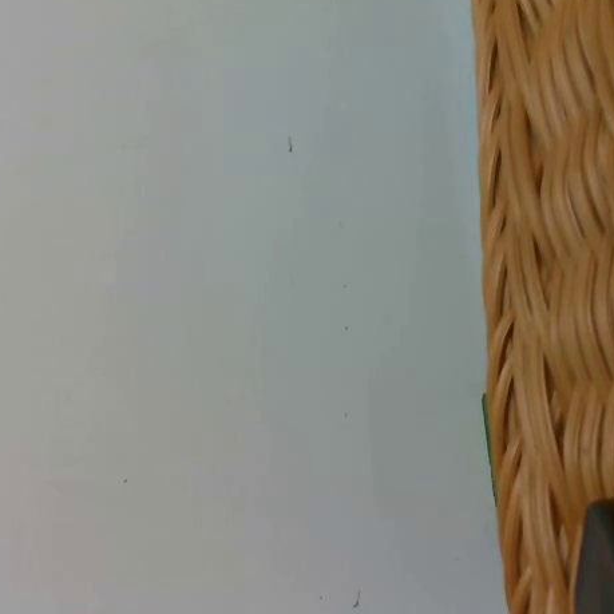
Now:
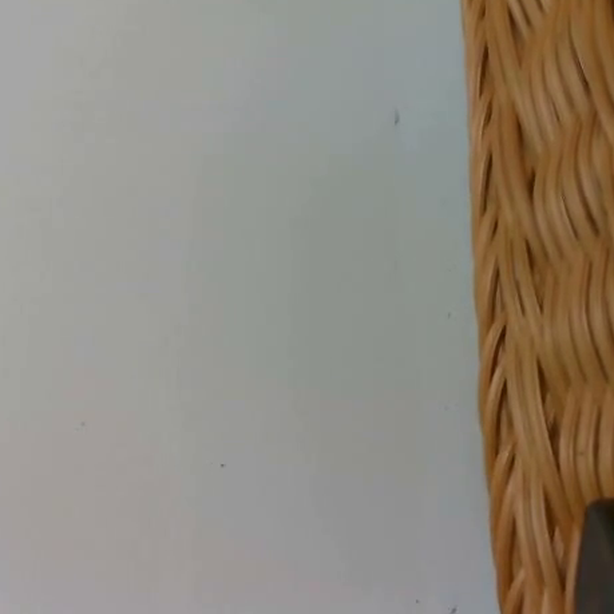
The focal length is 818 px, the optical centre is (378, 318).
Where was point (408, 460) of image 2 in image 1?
[312, 467]
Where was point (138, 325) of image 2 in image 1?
[36, 356]
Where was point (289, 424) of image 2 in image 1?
[192, 440]
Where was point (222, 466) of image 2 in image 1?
[127, 484]
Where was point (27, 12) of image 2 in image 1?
out of view
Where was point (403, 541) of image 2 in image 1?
[310, 543]
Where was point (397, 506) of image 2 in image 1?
[303, 510]
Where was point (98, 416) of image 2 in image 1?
out of view
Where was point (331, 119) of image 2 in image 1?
[220, 149]
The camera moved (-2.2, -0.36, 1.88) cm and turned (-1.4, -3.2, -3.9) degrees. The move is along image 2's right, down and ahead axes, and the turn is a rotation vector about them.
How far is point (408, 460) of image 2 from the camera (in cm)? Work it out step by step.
Match in image 1: (312, 467)
Lens distortion: small
Without the rotation = (312, 467) rotated by (1.4, 3.2, 3.9) degrees = (349, 443)
Disparity in x = 349 − 408 = -59 px
Pixels from centre = 349 − 378 = -29 px
Depth = (focal length × move right − pixels from centre × move ahead) ÷ disparity = (818 × (-2.2) − (-29) × 1.88) ÷ (-59) = (-1799.6 − (-54.52)) ÷ (-59) = -1745.08 ÷ (-59) = 29.6 cm
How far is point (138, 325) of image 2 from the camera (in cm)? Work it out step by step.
Match in image 1: (36, 356)
Lens distortion: small
Without the rotation = (36, 356) rotated by (1.4, 3.2, 3.9) degrees = (88, 314)
Disparity in x = 88 − 138 = -50 px
Pixels from centre = 88 − 378 = -290 px
Depth = (focal length × move right − pixels from centre × move ahead) ÷ disparity = (818 × (-2.2) − (-290) × 1.88) ÷ (-50) = (-1799.6 − (-545.2)) ÷ (-50) = -1254.4 ÷ (-50) = 25.1 cm
